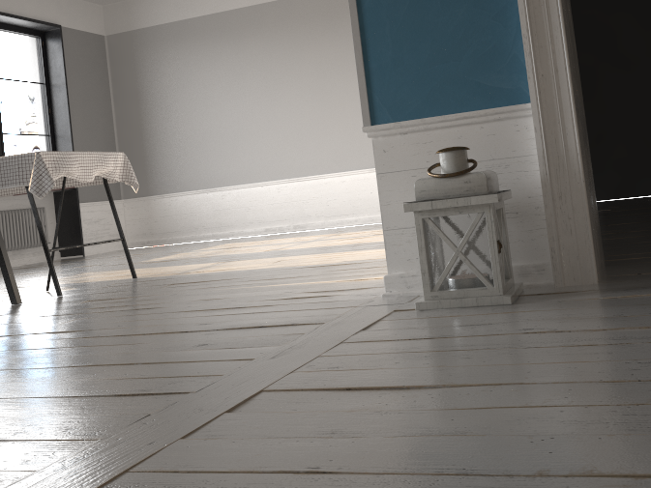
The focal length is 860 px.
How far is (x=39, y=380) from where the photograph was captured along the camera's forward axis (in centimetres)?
219

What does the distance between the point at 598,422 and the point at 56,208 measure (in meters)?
9.08

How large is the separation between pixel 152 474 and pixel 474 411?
0.52 m

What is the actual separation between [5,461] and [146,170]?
902 cm

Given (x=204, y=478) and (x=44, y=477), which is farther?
(x=44, y=477)

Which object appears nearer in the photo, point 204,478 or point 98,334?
point 204,478

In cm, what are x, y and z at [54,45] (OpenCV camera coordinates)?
(-306, -223, 949)

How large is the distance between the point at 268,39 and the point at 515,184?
7177mm

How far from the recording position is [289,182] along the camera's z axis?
9591 millimetres

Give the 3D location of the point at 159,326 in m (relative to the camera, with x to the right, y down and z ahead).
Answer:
(-0.56, 0.27, 2.94)

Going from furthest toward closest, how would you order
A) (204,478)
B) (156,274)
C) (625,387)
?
(156,274) → (625,387) → (204,478)

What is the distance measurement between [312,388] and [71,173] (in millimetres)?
3420

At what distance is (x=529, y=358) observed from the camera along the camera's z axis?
5.83ft

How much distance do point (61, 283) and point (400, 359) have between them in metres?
4.16

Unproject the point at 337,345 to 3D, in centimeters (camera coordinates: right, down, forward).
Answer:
(3, 25, 218)

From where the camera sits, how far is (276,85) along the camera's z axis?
955cm

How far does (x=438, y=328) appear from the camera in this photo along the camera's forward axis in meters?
2.25

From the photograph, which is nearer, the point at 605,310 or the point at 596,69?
the point at 605,310

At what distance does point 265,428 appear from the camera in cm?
148

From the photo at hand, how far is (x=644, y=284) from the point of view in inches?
102

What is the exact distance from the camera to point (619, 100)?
828 centimetres

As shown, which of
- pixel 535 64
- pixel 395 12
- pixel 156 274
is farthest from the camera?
pixel 156 274

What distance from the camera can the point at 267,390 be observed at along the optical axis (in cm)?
177
